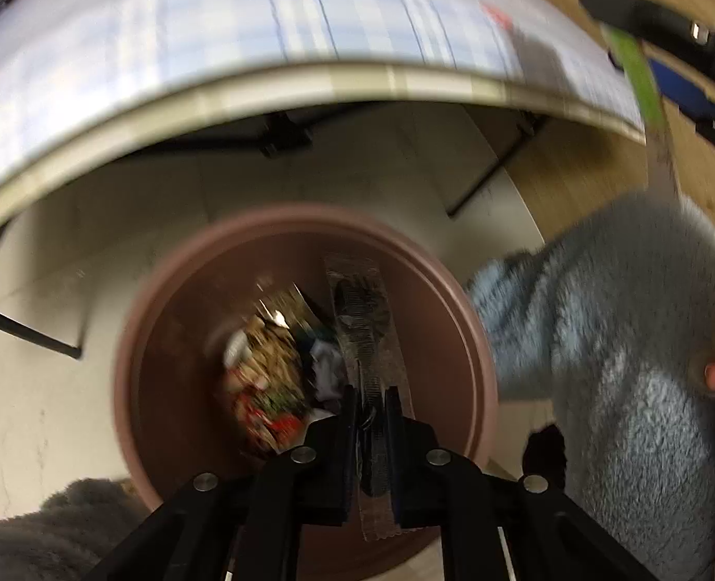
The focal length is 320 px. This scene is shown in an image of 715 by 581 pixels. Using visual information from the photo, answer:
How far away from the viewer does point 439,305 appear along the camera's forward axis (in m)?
0.240

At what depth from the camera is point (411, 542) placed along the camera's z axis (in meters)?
0.160

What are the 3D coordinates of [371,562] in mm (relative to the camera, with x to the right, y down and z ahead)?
(7, 174, 150)

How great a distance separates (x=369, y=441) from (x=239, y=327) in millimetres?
262

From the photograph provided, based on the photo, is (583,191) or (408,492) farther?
(583,191)

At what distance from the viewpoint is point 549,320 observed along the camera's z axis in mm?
226

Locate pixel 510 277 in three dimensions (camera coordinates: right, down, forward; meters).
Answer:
(0.147, -0.015, 0.284)

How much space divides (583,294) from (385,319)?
16.2 centimetres

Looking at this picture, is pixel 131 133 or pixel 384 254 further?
pixel 384 254

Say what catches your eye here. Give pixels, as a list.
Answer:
- clear wrapper [363, 324]

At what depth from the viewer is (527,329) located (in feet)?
0.824

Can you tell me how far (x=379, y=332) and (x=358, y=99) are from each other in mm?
98

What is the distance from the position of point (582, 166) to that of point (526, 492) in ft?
2.691

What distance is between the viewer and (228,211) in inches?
21.91

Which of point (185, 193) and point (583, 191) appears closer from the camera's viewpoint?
point (185, 193)

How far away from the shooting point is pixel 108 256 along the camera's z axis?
46.6cm

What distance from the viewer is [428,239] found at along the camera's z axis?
66.0 centimetres

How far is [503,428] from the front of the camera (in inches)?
23.14
